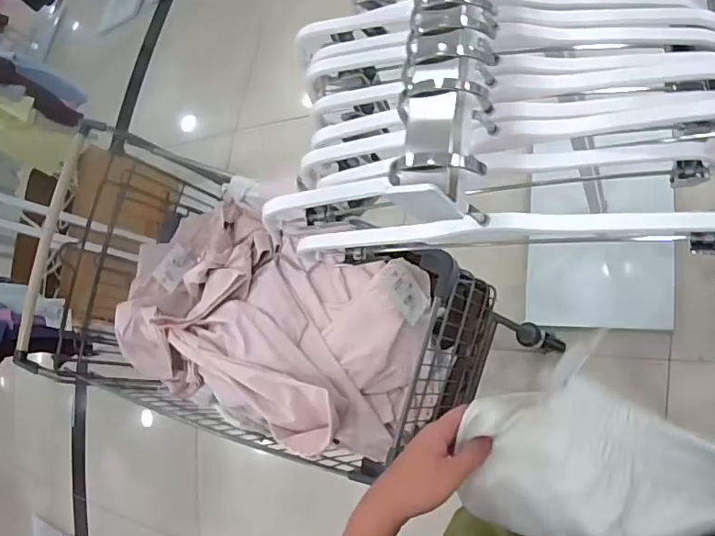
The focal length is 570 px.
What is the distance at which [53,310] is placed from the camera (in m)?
1.508

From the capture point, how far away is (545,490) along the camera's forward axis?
0.410 metres

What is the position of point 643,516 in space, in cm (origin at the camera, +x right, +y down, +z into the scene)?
(18.9, 16.8, 32.1)

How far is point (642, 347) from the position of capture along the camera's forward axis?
1.320 m

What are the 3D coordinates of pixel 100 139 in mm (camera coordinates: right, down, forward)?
(-871, -440, 1719)

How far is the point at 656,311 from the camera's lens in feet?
4.271

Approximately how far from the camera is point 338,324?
0.890 meters

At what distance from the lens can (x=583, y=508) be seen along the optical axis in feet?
1.202

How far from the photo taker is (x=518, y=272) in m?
1.501

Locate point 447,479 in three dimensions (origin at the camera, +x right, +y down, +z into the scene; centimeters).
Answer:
(8.1, 20.0, 50.5)

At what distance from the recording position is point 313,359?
0.874m

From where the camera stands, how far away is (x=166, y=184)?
1119mm
